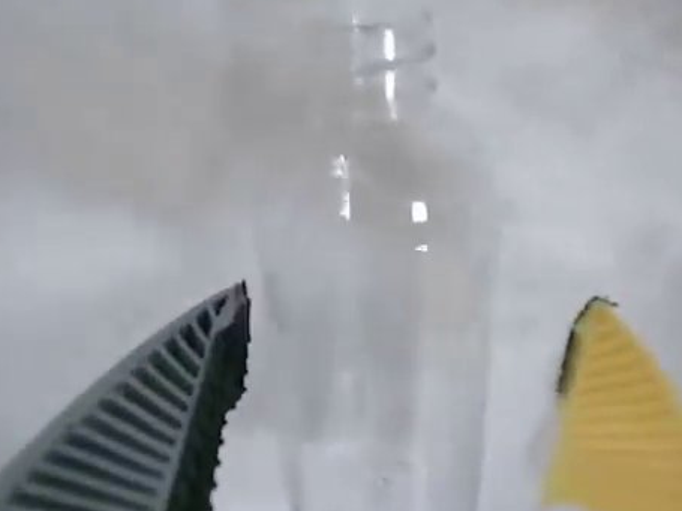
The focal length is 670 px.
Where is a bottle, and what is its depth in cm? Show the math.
Pixel: (376, 246)
Edge pixels: (266, 299), (486, 282)
Span in pixels = √((486 - 266)² + (299 - 282)²) = 221 px
True span ≈ 5.0 cm
Distance = focal length · true span / span in pixels = 670 · 5.0 / 221 = 15.2 cm
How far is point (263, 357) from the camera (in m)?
0.157
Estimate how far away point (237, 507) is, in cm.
18.0
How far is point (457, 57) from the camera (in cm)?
13.4
